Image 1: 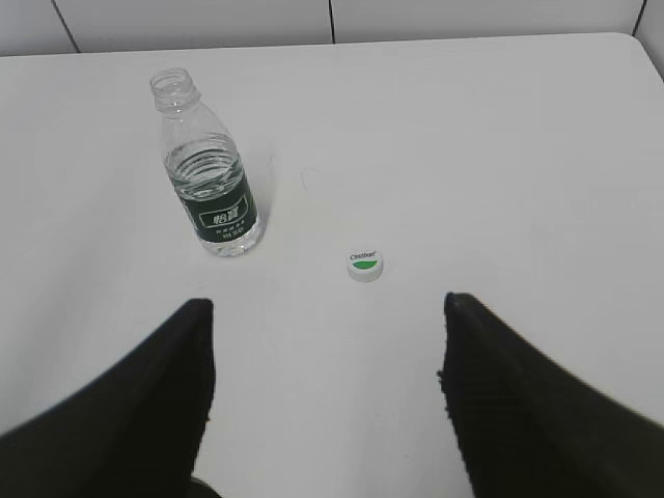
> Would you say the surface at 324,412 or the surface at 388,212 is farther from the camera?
The surface at 388,212.
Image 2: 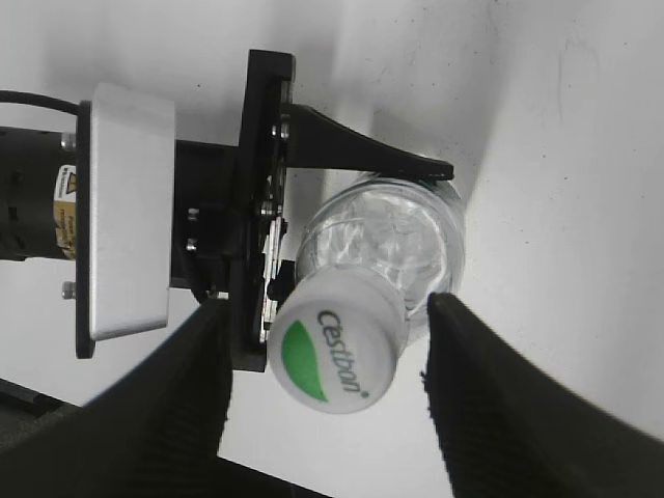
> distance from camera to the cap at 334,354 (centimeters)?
11.6 cm.
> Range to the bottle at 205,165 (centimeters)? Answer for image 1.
39.3 cm.
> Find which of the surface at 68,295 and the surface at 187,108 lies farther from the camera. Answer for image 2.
The surface at 187,108.
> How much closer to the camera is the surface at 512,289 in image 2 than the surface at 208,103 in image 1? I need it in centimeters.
36.4 cm.
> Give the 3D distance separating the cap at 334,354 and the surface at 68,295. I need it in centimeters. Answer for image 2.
8.7 cm.
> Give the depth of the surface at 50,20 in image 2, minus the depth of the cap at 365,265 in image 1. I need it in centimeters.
-12.5 cm.
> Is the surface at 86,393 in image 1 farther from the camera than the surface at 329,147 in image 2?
Nope.
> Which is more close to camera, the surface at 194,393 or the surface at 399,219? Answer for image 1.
The surface at 194,393.
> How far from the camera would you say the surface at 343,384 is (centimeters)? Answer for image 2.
11.8 cm.
